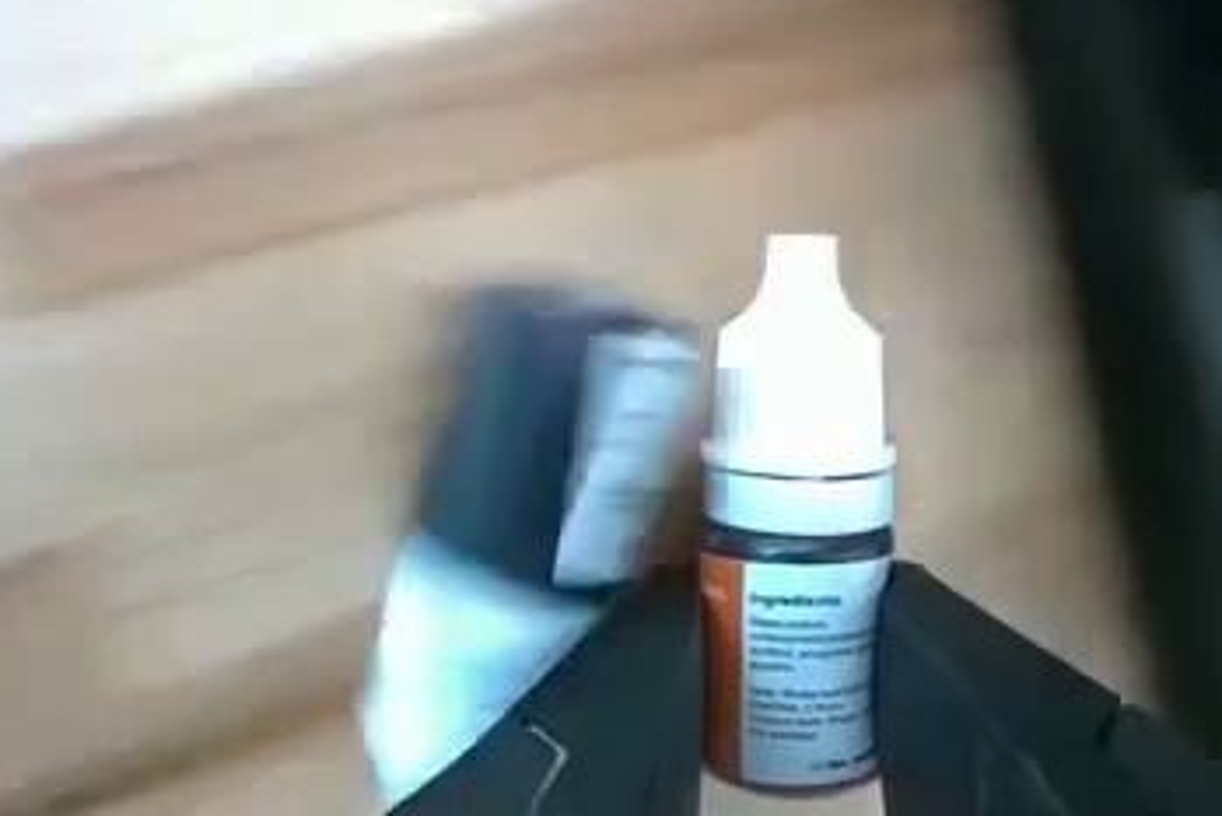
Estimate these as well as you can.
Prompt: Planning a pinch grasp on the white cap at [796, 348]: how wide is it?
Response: 14 mm

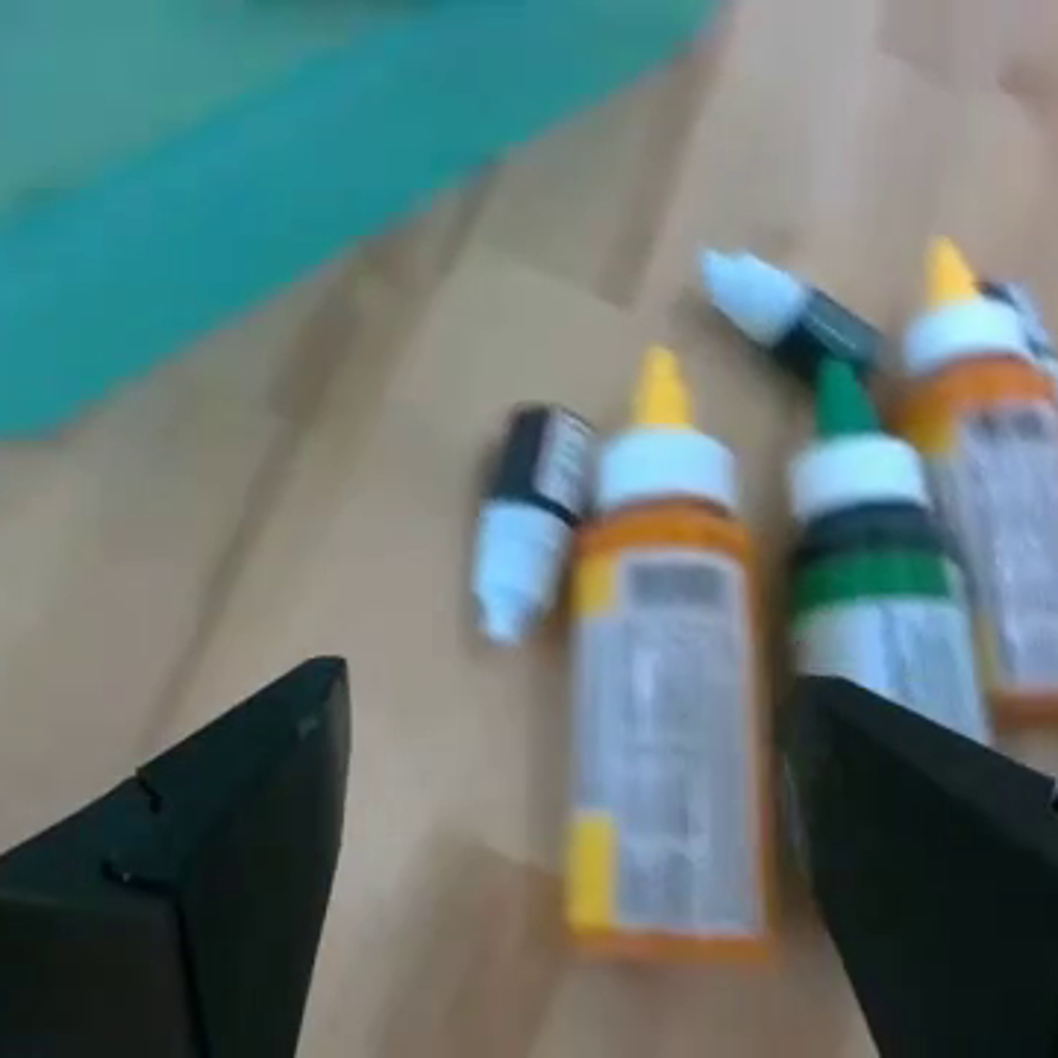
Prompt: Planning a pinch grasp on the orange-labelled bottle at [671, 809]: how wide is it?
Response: 33 mm

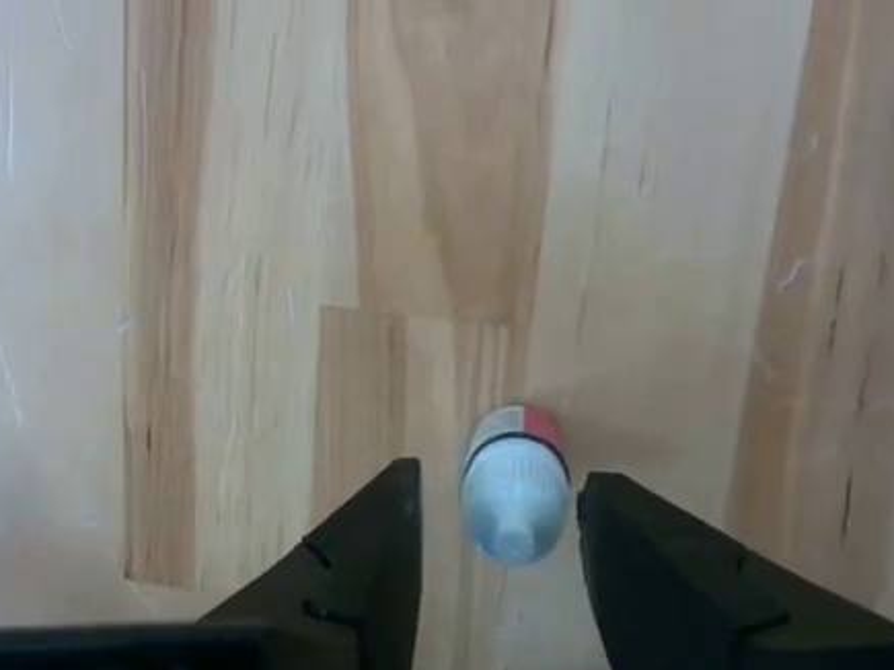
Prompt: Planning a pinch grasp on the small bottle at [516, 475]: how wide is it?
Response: 17 mm

